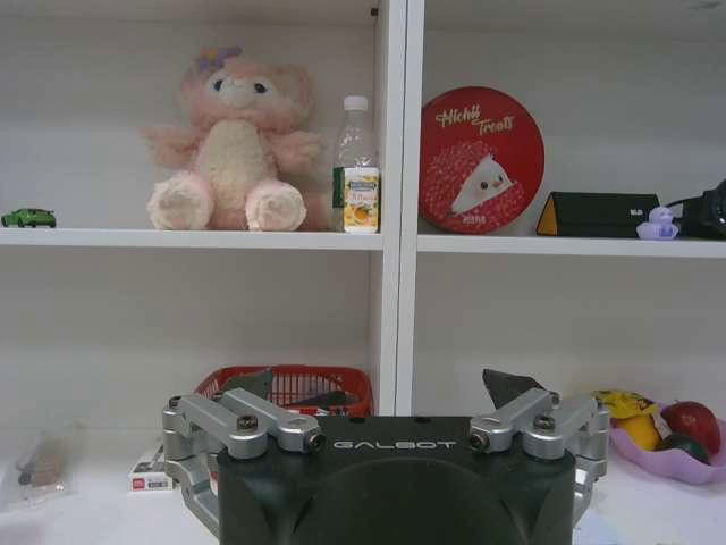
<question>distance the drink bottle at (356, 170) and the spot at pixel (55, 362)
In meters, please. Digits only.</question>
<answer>0.618</answer>
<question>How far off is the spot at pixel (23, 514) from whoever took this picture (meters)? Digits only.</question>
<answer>0.535</answer>
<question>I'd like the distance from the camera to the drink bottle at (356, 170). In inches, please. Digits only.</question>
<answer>21.3</answer>
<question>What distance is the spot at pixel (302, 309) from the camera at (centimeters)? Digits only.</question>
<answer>75.4</answer>
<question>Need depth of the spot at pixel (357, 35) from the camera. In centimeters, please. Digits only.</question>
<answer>70.3</answer>
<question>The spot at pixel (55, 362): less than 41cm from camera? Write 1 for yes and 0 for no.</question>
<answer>0</answer>
